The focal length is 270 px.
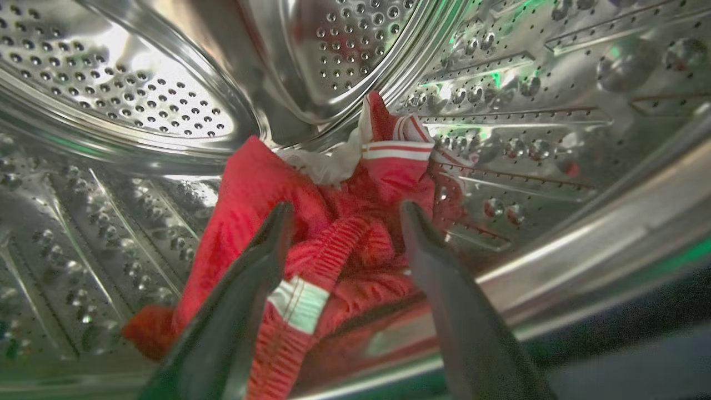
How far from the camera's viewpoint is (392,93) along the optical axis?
1.092ft

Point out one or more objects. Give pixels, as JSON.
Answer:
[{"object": "drum", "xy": [139, 94]}]

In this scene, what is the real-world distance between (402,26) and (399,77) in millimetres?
53

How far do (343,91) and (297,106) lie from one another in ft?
0.21

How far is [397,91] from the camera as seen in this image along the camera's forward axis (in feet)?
1.08

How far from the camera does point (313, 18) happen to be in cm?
28.1

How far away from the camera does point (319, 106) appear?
356 mm

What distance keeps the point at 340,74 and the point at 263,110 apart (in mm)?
107

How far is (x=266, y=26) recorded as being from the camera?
0.910ft

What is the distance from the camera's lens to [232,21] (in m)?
0.27

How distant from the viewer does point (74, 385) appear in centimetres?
11.8

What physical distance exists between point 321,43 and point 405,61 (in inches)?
3.85

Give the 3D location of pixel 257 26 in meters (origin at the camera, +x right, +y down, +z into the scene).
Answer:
(-0.099, -0.170, 0.276)

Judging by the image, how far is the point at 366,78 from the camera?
338 millimetres

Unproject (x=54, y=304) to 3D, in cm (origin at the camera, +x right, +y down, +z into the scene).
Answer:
(-17.0, 6.4, 14.4)
